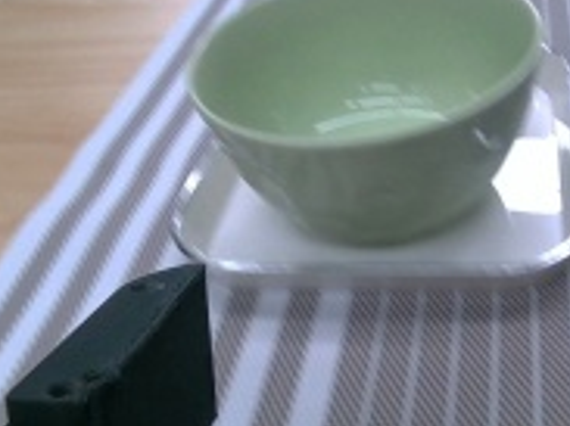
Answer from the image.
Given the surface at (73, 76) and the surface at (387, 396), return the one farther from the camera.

The surface at (73, 76) sits farther back.

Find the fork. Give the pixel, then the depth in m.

No fork in view, so I can't say.

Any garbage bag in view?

no

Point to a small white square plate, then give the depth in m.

(534, 209), 0.249 metres

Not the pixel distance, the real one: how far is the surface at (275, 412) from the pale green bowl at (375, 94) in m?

I'd say 0.146 metres.

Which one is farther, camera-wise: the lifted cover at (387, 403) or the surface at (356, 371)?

I'd need a view that shows the lifted cover, and this one doesn't.

